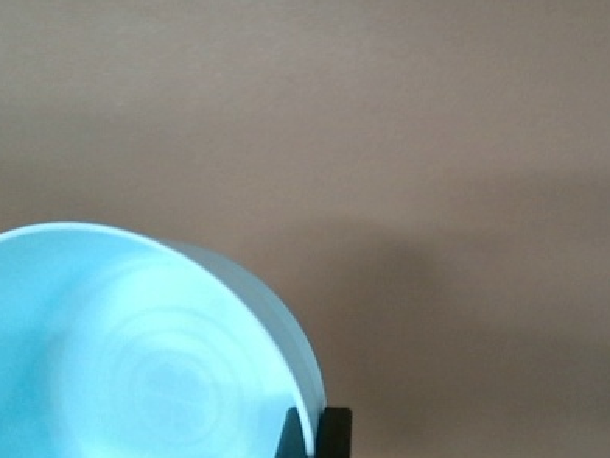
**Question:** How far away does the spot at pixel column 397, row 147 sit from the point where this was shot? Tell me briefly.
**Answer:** 10.9 inches.

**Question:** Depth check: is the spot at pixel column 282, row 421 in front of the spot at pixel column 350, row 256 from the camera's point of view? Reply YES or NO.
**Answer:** YES

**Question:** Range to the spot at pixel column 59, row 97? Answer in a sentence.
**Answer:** It's about 12.5 inches away.

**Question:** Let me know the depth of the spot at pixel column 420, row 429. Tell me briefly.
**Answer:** Depth: 11.7 inches.

